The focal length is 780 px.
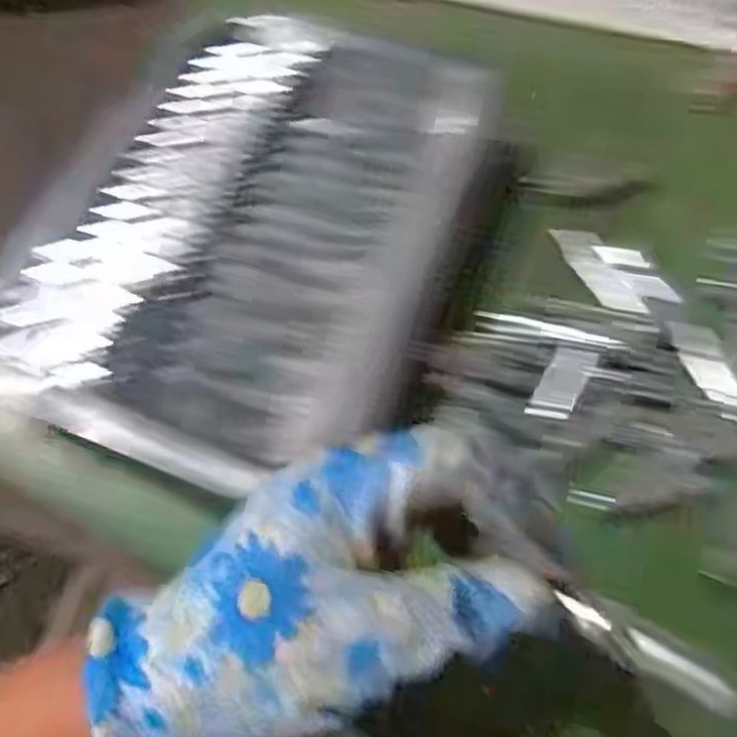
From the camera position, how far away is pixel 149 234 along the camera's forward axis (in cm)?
37.1

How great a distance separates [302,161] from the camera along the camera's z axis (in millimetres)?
399

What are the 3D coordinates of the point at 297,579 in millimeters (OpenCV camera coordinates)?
(-19, 54, 204)

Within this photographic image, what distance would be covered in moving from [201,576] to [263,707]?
0.036m

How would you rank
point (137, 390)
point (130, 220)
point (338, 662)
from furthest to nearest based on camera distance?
point (130, 220) → point (137, 390) → point (338, 662)

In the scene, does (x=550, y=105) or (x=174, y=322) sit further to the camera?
(x=550, y=105)

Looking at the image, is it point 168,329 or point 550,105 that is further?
point 550,105

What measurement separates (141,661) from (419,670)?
0.074 metres

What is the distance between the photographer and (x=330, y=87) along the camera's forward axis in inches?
16.44

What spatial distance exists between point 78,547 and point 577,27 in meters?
0.410

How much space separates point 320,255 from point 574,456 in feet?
0.483

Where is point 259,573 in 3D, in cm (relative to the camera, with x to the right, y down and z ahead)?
(-2.9, 5.3, 20.5)

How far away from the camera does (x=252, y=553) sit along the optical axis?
208 mm

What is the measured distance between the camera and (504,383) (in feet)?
1.194

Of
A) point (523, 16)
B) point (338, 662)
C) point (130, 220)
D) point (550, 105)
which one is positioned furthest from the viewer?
point (523, 16)

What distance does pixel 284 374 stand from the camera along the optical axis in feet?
1.168

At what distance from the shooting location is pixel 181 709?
0.205m

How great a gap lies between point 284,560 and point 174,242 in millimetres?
212

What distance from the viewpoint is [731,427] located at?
359 millimetres

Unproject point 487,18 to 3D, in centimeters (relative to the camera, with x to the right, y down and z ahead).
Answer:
(7.4, -21.7, 47.5)

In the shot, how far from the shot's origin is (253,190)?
0.388 m

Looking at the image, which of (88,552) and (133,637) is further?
(88,552)

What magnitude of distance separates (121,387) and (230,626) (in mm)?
165
